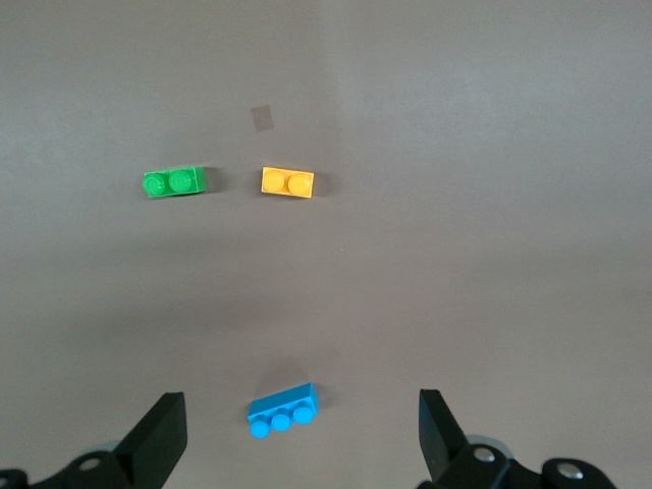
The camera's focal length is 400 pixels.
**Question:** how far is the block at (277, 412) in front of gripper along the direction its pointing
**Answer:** 36.8 centimeters

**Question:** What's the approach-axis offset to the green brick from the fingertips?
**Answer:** 31.6 centimeters

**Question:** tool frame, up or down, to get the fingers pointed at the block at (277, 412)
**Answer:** down

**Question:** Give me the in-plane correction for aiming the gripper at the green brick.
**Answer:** left by 17.1 centimeters, up by 11.6 centimeters

